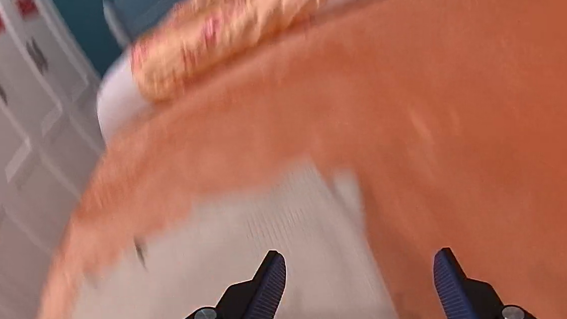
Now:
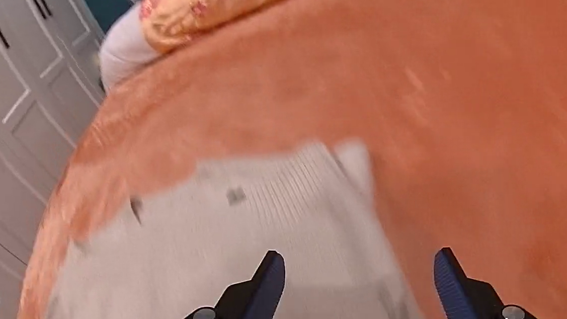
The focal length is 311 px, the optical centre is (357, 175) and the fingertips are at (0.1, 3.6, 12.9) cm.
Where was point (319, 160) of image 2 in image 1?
[317, 216]
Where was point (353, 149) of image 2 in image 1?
[353, 204]
